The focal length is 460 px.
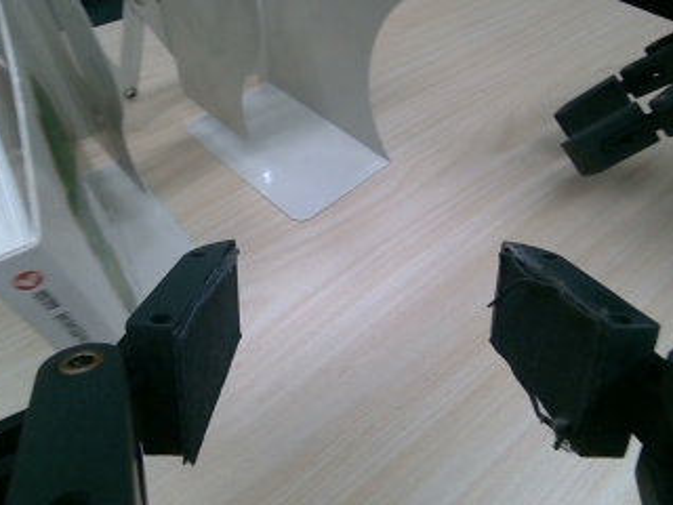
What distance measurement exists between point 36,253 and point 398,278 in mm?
185

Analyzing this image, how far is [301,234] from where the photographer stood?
0.916 ft

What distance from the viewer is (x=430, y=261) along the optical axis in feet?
0.880

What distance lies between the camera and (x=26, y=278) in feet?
0.371

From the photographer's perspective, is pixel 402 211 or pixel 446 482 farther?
pixel 402 211

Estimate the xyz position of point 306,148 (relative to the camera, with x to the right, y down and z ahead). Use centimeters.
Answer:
(-2.2, -7.5, 32.8)

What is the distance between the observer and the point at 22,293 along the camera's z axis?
11.5 cm

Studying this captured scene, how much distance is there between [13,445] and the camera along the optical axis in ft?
0.205

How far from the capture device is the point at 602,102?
0.286 metres

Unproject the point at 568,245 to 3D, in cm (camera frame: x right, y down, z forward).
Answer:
(14.1, -0.5, 27.7)

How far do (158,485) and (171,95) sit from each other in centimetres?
29.4

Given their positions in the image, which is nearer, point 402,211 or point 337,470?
point 337,470

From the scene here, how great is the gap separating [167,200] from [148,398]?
245 mm

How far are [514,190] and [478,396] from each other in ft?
0.493

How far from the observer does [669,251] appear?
0.904 ft

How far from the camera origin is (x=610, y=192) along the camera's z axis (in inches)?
12.05

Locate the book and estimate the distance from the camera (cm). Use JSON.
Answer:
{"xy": [43, 253], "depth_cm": 11.1}

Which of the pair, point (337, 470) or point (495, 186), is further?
point (495, 186)
